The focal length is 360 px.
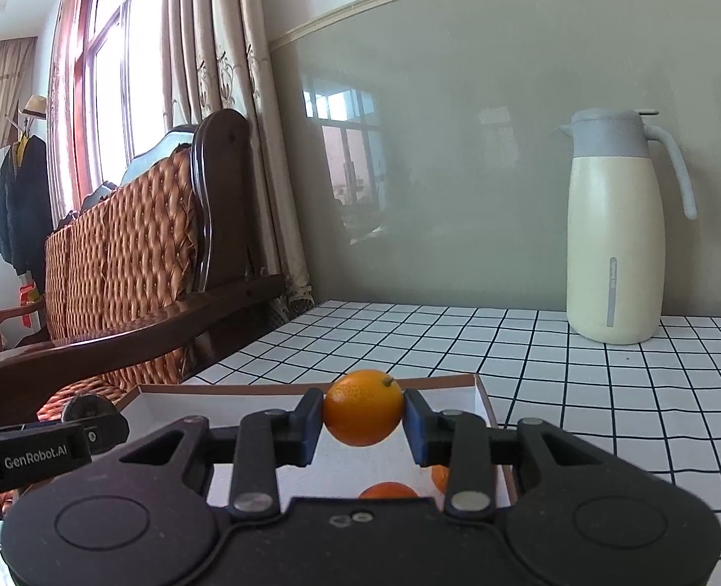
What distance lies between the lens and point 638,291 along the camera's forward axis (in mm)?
330

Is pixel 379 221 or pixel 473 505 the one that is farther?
pixel 379 221

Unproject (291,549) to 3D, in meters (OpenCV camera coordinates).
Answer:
(-0.010, 0.038, 0.044)

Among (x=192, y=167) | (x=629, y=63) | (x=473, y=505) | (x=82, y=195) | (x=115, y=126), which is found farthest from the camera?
(x=82, y=195)

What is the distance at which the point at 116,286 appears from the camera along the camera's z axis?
30.96 inches

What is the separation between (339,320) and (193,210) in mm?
333

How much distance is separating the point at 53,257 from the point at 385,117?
1.628m

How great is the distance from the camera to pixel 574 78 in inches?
15.90

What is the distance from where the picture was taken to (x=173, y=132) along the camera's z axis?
71.2 centimetres

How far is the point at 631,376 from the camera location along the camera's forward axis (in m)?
0.294

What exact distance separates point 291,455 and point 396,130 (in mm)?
587

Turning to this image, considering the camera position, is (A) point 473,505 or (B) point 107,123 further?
(B) point 107,123

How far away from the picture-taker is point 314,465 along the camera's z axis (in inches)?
10.31

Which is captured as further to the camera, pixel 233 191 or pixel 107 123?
pixel 107 123

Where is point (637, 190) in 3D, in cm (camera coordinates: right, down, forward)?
(30.1, -11.6, 30.9)

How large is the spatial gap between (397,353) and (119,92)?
1599 millimetres

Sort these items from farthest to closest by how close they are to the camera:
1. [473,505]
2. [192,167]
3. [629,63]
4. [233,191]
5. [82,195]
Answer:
[82,195] → [233,191] → [192,167] → [629,63] → [473,505]

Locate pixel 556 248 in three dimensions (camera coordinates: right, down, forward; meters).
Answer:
(0.292, -0.069, 0.493)

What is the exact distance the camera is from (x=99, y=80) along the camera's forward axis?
1.322 m

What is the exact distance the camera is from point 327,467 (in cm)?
25.7

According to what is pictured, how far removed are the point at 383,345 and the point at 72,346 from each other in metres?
0.404

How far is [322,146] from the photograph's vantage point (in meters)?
0.657

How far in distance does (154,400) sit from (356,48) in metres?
0.635
